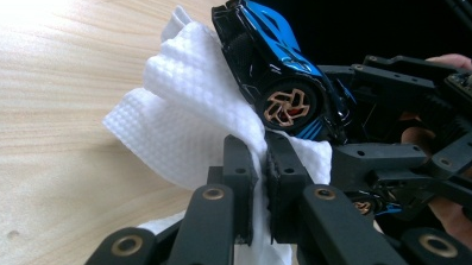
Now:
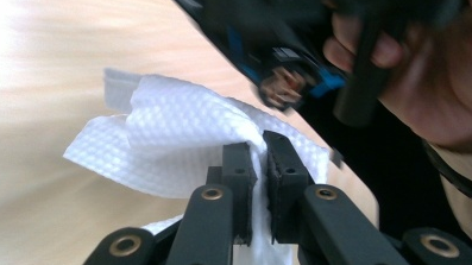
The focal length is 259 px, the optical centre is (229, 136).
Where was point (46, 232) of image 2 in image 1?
hidden
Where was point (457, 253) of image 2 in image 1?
on the gripper
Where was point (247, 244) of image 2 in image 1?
moved
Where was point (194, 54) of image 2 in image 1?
hidden
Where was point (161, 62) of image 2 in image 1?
hidden
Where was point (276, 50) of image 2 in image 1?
moved
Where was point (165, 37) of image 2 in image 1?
hidden
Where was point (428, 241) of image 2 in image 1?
on the gripper
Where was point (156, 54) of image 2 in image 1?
hidden
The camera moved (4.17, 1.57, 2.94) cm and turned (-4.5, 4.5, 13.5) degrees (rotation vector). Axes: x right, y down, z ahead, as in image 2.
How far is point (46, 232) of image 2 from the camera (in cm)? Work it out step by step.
Same point in image 1: hidden, so can't triangulate
Depth by eye: about 13.9 cm
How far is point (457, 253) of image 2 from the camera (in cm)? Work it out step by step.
Same point in image 1: it moves with the camera, so can't triangulate
Depth by eye: about 5.0 cm
